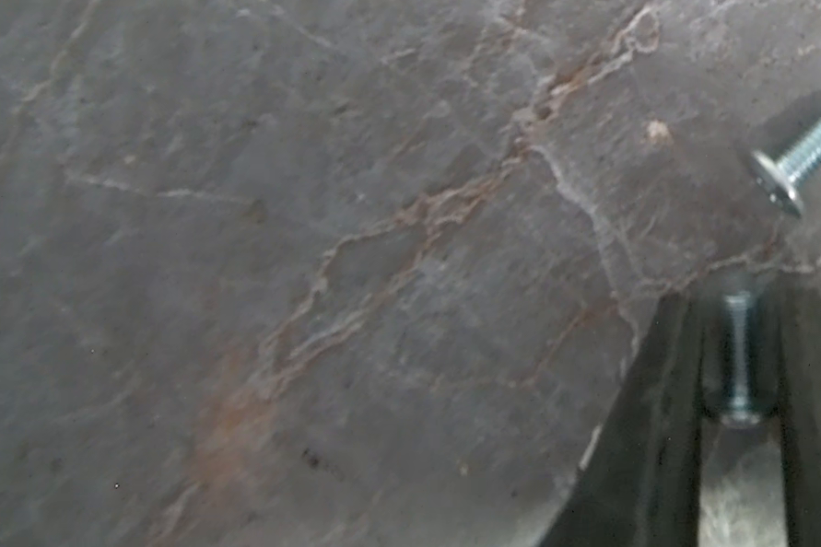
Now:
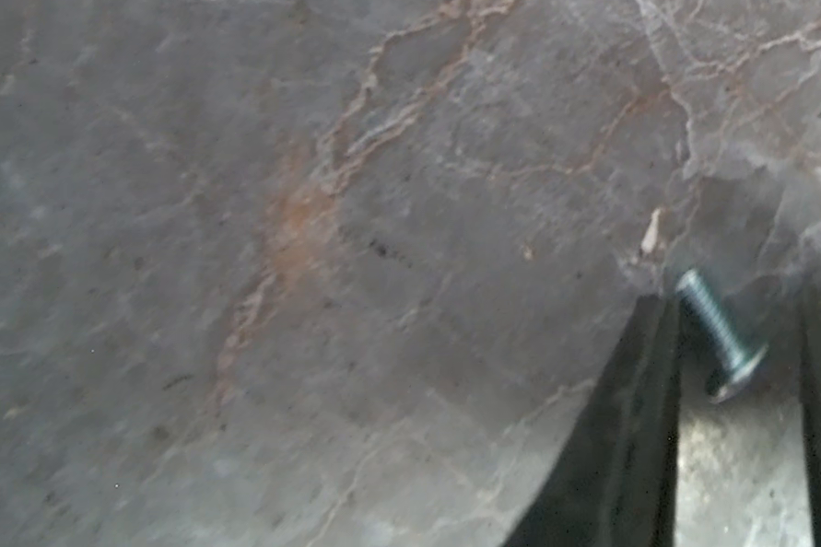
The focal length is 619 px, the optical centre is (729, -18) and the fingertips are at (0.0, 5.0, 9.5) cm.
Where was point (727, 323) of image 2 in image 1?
out of view
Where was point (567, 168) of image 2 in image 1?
[510, 381]
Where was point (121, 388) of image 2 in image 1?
out of view
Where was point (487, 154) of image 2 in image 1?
[431, 364]
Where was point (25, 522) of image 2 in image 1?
out of view
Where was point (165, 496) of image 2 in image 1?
out of view
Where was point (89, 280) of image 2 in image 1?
[0, 483]
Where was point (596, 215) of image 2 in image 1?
[536, 431]
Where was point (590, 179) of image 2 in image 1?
[532, 393]
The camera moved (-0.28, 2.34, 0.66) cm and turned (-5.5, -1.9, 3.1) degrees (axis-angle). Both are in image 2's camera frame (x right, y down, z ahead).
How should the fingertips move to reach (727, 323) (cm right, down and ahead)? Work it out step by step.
In image 1: out of view, so can't triangulate
Depth ≈ 9.7 cm
Right of the camera ≈ 0.0 cm
Down from the camera ≈ 5.0 cm
Offset = (right, down, depth) − fingertips = (0.0, 5.0, 9.7) − (0.0, 5.0, 9.5) = (0.0, 0.0, 0.2) cm
Would closing now pinch that exact spot? yes
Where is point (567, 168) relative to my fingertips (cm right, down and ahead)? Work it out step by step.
In image 1: (510, 381)
Lens distortion: small
With the camera's turn undone = (510, 381) rotated by (5.5, 1.9, -3.1) degrees = (563, 308)
Parallax in y = 308 − 168 = 140 px
Pixels from centre = 308 − (-18) = 326 px
Depth = (focal length × move down − pixels from centre × move ahead) / parallax = (619 × 2.34 − 326 × 0.66) / 140 = (1448.46 − 215.16) / 140 = 1233.3 / 140 = 8.8 cm
Right of the camera ≈ -2.3 cm
Down from the camera ≈ 2.5 cm
Offset = (right, down, depth) − fingertips = (-2.3, 2.5, 8.8) − (0.0, 5.0, 9.5) = (-2.3, -2.5, -0.7) cm
Would closing now pinch that exact spot? no
